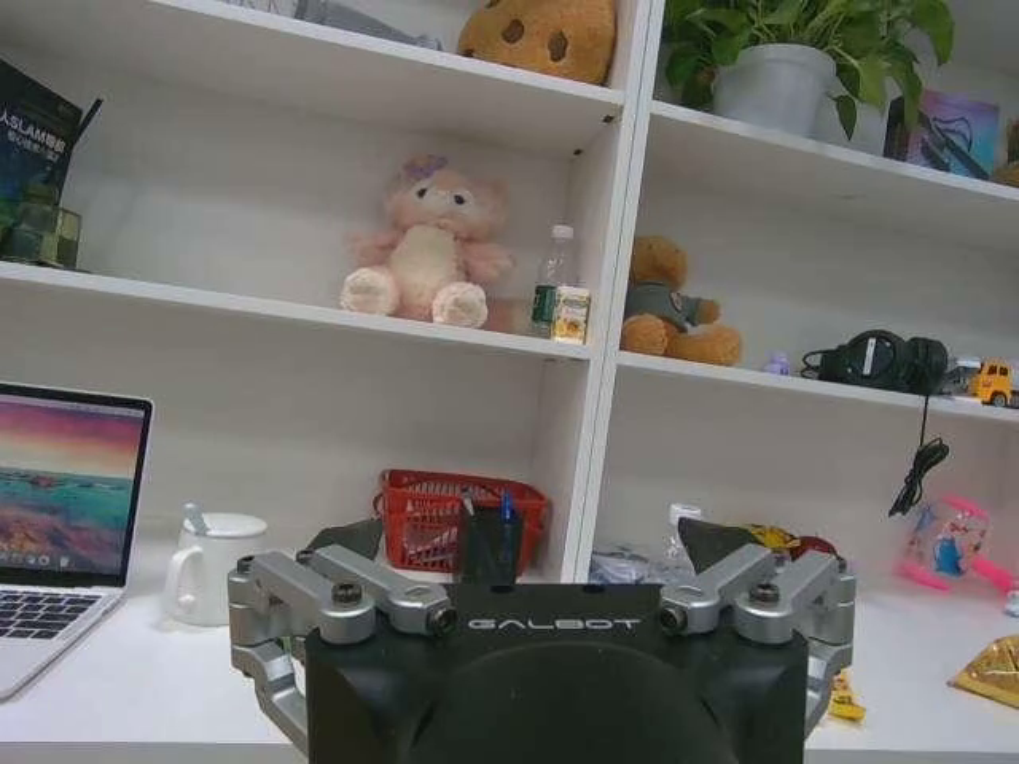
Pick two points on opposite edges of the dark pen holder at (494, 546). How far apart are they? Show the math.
Actual size ≈ 8.0 cm
Opposite edges: (457, 543), (519, 549)
Size in pixels = sqrt((519 - 457)^2 + (549 - 543)^2) = 62 px
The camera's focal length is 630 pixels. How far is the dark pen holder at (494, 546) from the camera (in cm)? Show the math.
Distance = focal length * actual size / size in pixels = 630 * 8.0 / 62 = 81.3 cm
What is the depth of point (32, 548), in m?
0.643
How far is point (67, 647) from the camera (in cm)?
53.9
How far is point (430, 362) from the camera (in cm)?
103.9
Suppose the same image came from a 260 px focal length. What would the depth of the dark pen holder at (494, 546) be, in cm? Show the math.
Distance = focal length * actual size / size in pixels = 260 * 8.0 / 62 = 33.5 cm
